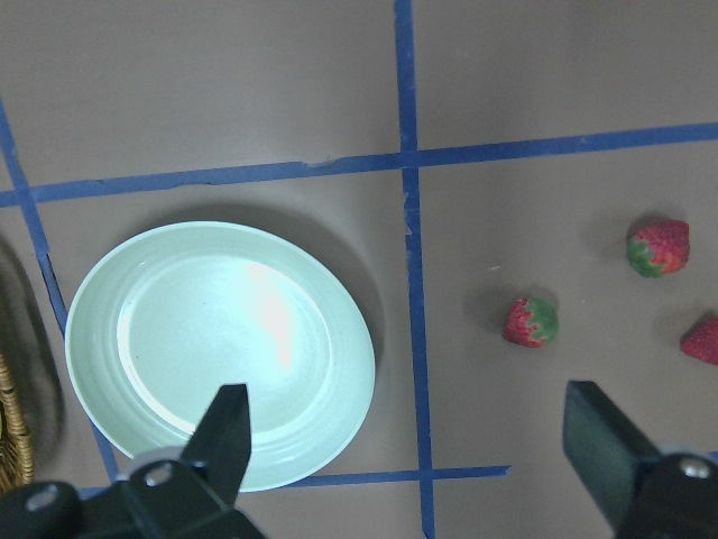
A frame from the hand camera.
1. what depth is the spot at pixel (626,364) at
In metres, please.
0.354 m
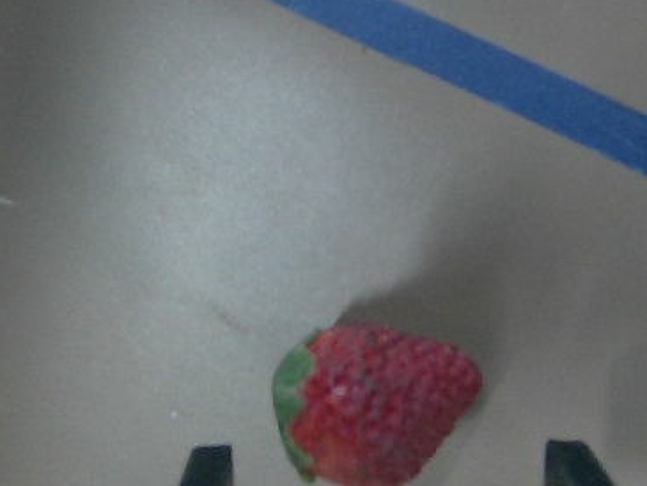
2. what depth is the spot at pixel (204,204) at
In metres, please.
0.174 m
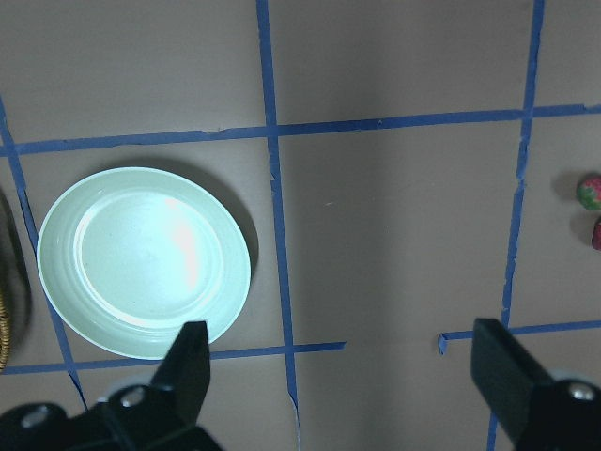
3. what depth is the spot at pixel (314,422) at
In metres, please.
0.513 m
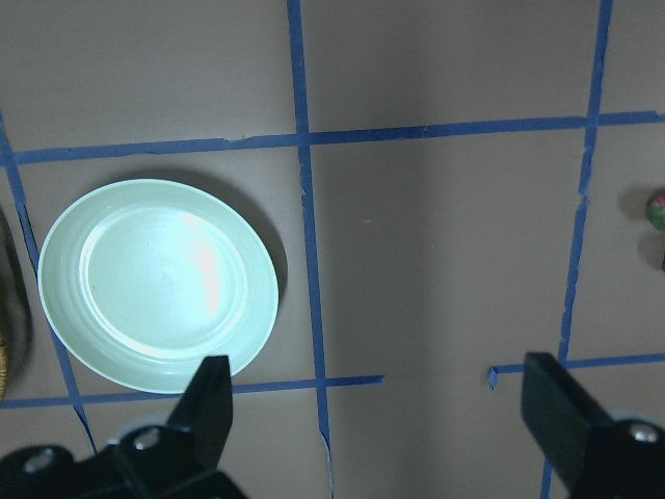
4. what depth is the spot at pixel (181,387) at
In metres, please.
0.441 m
